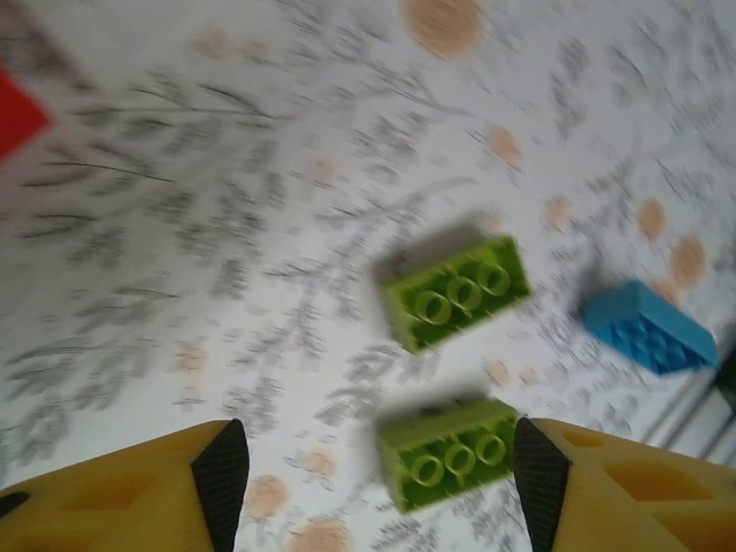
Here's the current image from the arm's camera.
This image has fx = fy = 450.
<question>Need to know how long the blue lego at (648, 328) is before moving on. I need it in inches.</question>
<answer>Approximately 2.6 in.</answer>
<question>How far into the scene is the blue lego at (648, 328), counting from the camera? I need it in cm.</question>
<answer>Approximately 22.6 cm.</answer>
